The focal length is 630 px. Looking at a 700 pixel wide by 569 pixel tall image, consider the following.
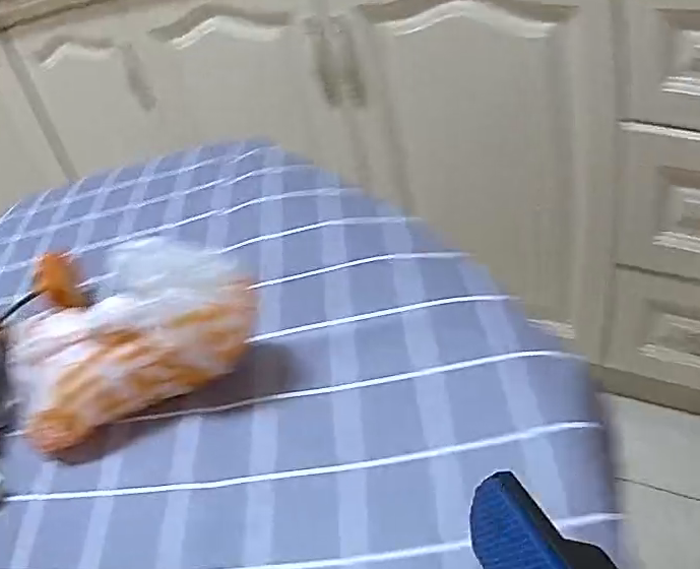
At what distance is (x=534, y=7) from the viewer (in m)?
0.682

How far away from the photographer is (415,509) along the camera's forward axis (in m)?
0.204

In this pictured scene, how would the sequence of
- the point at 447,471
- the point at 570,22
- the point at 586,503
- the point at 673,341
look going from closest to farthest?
the point at 586,503 < the point at 447,471 < the point at 570,22 < the point at 673,341

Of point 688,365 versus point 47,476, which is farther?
point 688,365

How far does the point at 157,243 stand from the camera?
0.240m

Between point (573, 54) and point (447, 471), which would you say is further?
point (573, 54)

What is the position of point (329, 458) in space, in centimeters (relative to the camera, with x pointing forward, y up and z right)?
(22.7, -6.4, -0.6)

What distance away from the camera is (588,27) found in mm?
664

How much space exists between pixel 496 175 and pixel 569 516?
0.735m

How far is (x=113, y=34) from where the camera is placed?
1023 mm

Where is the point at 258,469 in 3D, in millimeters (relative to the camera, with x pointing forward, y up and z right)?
(229, -70, -33)

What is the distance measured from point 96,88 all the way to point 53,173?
0.308 m

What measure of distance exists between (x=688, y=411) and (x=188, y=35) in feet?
3.469

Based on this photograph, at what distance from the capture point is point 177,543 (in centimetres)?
20.8

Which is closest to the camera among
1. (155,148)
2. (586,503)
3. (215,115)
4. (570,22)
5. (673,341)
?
(586,503)

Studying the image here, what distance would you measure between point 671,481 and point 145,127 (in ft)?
3.771

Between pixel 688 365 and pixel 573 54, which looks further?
pixel 688 365

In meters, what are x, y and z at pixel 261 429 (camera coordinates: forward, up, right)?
(0.244, -0.058, -0.034)

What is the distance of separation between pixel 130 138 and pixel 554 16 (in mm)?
869

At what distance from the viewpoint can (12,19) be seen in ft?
3.634

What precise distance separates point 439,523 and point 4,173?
1.340 m

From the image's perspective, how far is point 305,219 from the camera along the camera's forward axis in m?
0.350

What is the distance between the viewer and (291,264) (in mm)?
321
